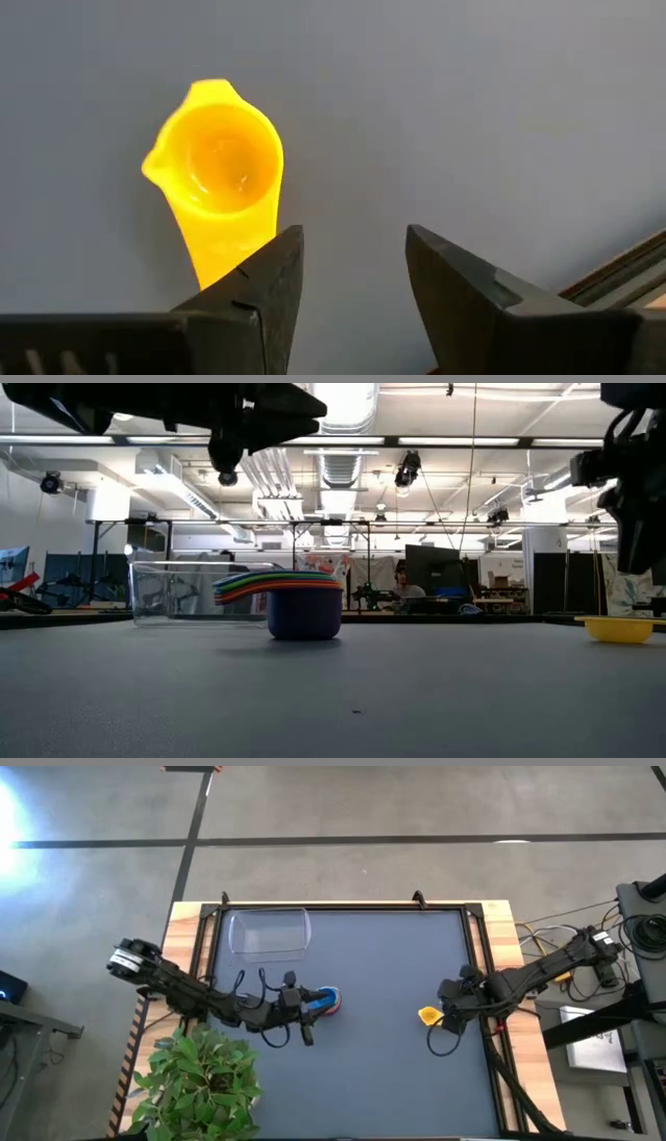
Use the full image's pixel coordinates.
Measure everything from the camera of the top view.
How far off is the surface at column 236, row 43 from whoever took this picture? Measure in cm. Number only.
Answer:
18.4
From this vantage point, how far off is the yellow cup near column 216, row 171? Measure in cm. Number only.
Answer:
16.5
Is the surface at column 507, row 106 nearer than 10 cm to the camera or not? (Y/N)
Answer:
N
